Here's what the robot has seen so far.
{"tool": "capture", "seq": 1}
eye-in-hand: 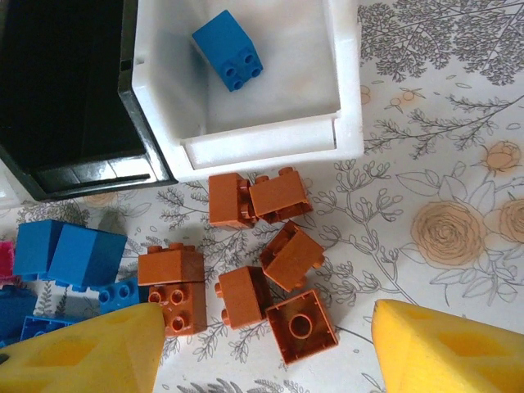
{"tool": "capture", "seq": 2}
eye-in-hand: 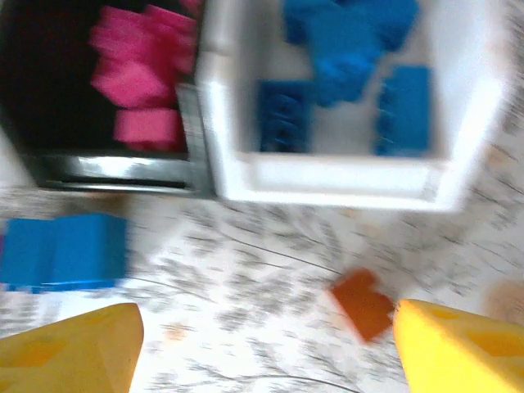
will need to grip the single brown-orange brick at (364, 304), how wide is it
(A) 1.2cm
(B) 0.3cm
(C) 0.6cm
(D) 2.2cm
D
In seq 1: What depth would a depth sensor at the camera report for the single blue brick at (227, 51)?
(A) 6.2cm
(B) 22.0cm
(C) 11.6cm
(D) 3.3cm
B
